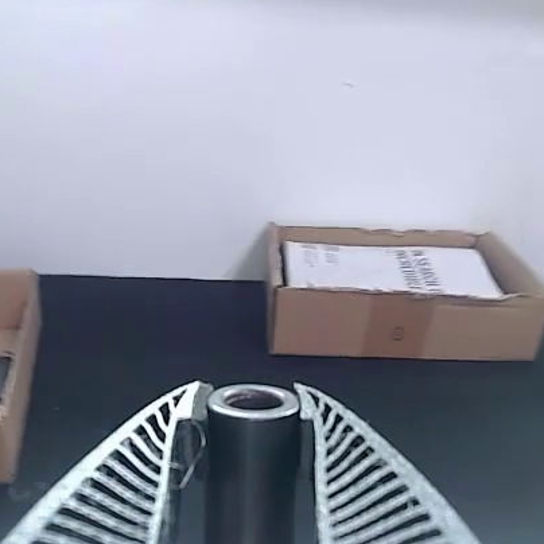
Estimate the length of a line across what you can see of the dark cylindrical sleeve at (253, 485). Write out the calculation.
Actual span ~ 1.9 cm
Endpoints: (205, 483), (295, 487)
Span in pixels = sqrt((295 - 205)**2 + (487 - 483)**2) = 90 px
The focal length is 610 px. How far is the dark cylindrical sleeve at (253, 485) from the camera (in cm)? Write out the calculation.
Depth = focal length * actual span / span in pixels = 610 * 1.9 / 90 = 12.9 cm
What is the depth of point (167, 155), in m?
0.45
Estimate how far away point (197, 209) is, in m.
0.48
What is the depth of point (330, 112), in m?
0.45
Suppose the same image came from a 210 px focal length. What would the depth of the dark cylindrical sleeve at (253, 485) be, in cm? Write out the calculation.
Depth = focal length * actual span / span in pixels = 210 * 1.9 / 90 = 4.4 cm
